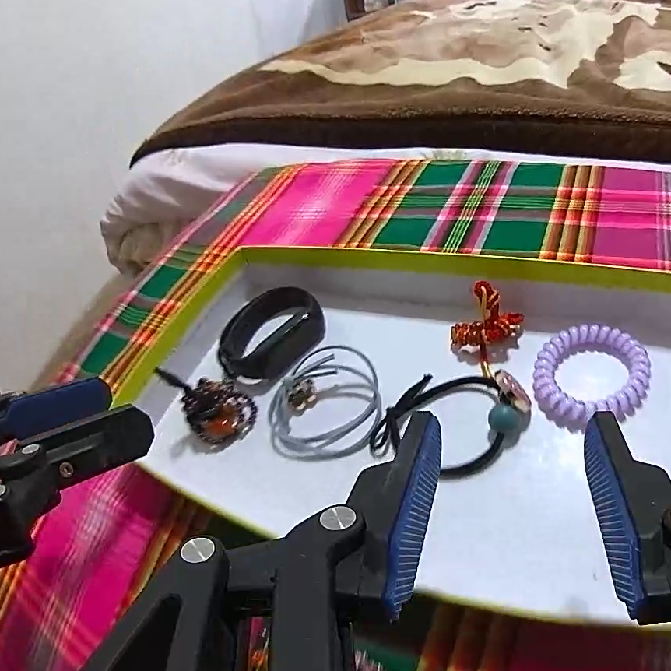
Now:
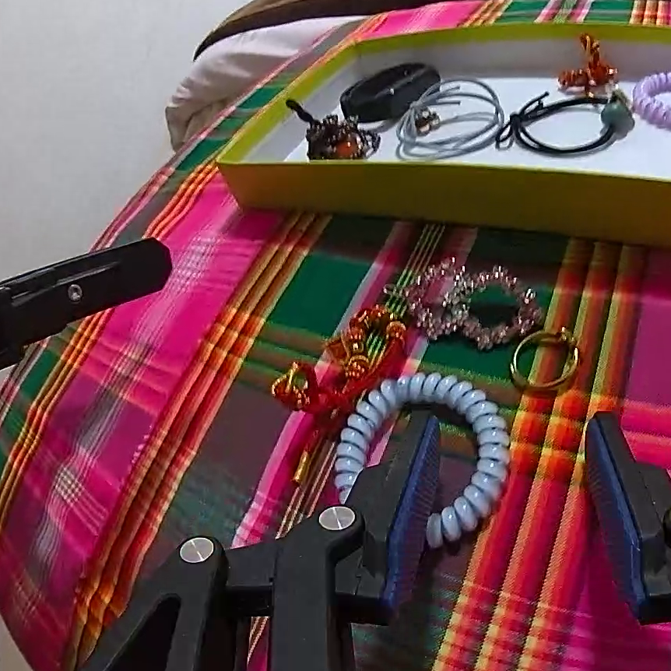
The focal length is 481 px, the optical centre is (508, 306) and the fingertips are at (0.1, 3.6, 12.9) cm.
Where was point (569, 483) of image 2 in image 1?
out of view
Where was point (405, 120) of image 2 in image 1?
[278, 395]
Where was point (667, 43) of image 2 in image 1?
[585, 284]
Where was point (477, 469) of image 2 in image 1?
out of view
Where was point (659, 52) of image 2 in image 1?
[574, 296]
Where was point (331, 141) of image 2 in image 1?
[206, 415]
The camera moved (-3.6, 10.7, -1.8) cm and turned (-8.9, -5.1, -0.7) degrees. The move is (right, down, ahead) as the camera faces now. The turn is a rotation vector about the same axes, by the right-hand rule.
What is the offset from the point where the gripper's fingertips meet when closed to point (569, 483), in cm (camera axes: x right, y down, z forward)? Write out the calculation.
Same point in image 1: out of view, so can't triangulate
Depth by eye: about 12.5 cm
Right of the camera: about 1.7 cm
Down from the camera: about 4.9 cm
From the fingertips = (right, down, depth) - fingertips = (1.7, 4.9, 12.5) - (0.1, 3.6, 12.9) = (1.6, 1.3, -0.4) cm
Between the fingers? maybe
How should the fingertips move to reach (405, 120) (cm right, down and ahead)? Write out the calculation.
Same point in image 1: (278, 395)
Lens distortion: too large to triangulate
Depth by eye: about 23.7 cm
Right of the camera: about -5.5 cm
Down from the camera: about -9.8 cm
From the fingertips = (right, down, depth) - fingertips = (-5.5, -9.8, 23.7) - (0.1, 3.6, 12.9) = (-5.6, -13.4, 10.8) cm
Between the fingers? no
